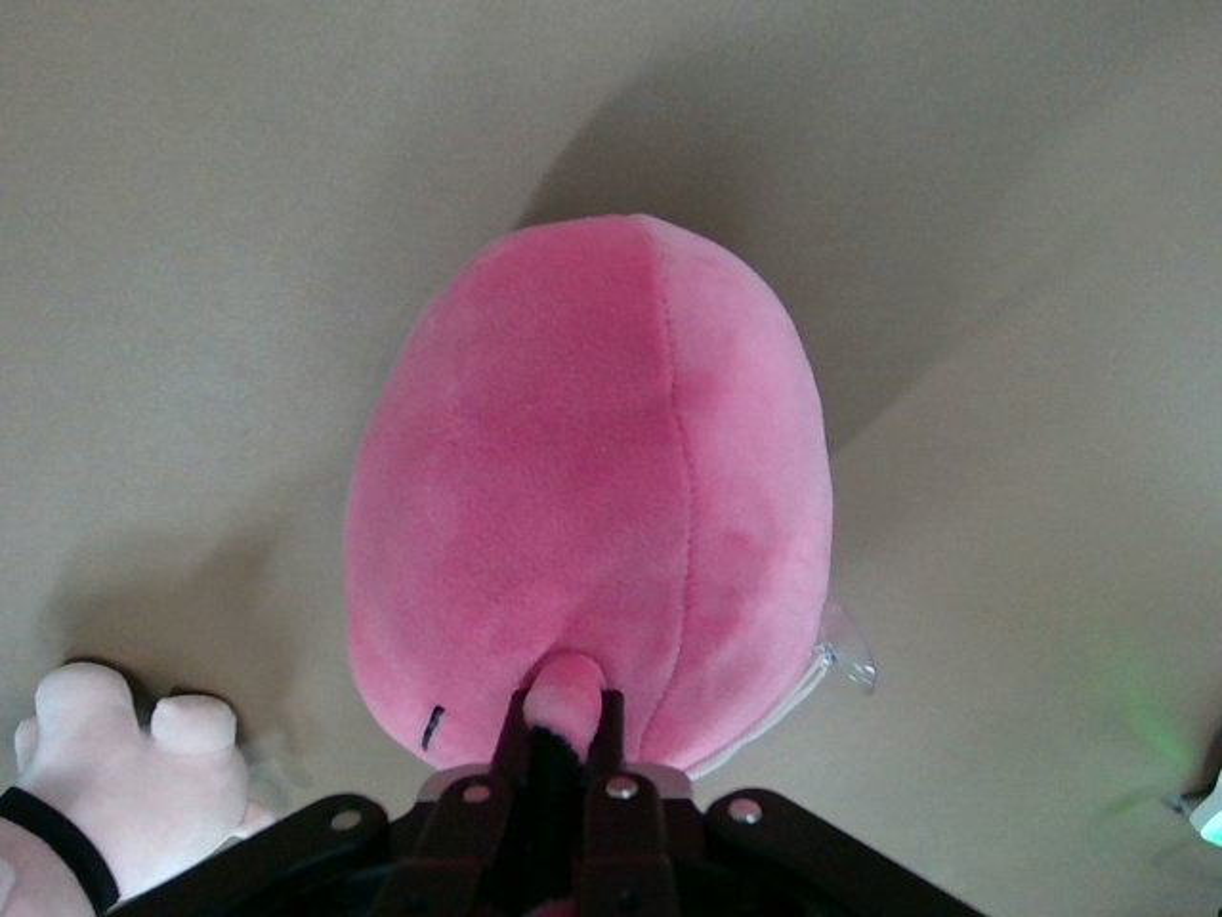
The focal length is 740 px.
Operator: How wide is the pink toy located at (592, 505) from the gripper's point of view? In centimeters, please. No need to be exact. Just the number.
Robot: 11
